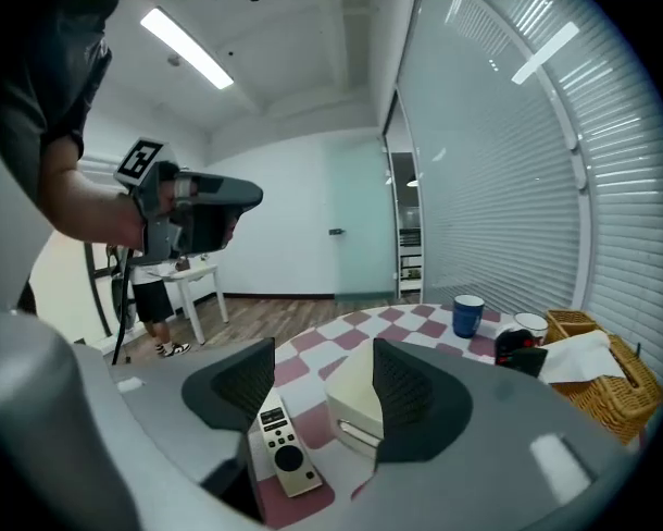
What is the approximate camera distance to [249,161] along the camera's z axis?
2255 mm

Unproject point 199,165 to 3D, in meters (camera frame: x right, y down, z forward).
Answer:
(-2.495, -1.879, 2.253)

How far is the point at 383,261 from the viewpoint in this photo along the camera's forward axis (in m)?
2.291

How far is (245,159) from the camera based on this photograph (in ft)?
7.404

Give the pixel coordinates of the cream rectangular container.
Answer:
[353,404]

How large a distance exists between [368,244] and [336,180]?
1.022 m

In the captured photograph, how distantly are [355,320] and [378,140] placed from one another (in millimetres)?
2495

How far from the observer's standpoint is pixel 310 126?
203.6cm

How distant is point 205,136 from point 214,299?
3.295 m

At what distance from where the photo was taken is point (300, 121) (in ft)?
6.680

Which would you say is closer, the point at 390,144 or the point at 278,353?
the point at 278,353

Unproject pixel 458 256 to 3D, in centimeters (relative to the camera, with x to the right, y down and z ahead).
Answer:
(70.7, -4.6, 78.8)

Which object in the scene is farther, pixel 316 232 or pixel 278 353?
pixel 316 232

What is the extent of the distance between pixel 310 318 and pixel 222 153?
3249 millimetres

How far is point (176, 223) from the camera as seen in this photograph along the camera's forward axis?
0.151m

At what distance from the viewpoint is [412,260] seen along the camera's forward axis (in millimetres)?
2543

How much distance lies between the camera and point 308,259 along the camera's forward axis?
95.84 inches

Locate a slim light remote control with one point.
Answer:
(279, 456)

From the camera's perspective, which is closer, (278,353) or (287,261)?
(278,353)
